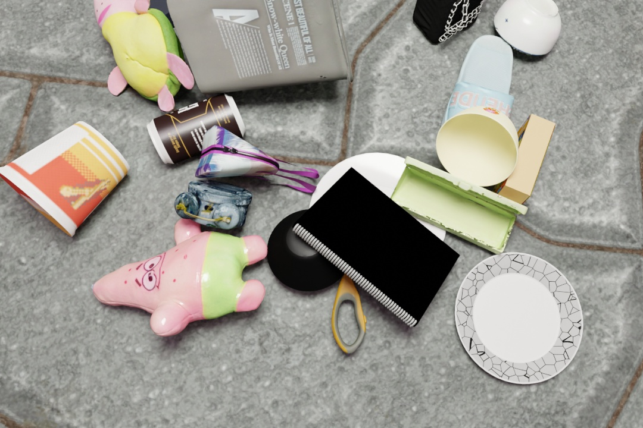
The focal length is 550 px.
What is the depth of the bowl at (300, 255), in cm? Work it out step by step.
Edges: (284, 217), (324, 288)
Physical size ≈ 11.4 cm
Size in the image = √((324 - 284)² + (288 - 217)²) = 81 px
Distance = focal length · physical size / size in the image = 550 · 11.4 / 81 = 77.4 cm
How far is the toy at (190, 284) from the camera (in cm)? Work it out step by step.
Edges: (96, 297), (267, 244)
Physical size ≈ 24.3 cm
Size in the image = √((267 - 96)² + (297 - 244)²) = 179 px
Distance = focal length · physical size / size in the image = 550 · 24.3 / 179 = 74.7 cm
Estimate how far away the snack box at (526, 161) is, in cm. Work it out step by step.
Edges: (542, 117), (508, 199)
Physical size ≈ 13.5 cm
Size in the image = √((542 - 508)² + (199 - 117)²) = 89 px
Distance = focal length · physical size / size in the image = 550 · 13.5 / 89 = 83.4 cm
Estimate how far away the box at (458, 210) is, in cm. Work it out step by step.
Edges: (398, 181), (511, 230)
Physical size ≈ 18.2 cm
Size in the image = √((511 - 398)² + (230 - 181)²) = 123 px
Distance = focal length · physical size / size in the image = 550 · 18.2 / 123 = 81.4 cm
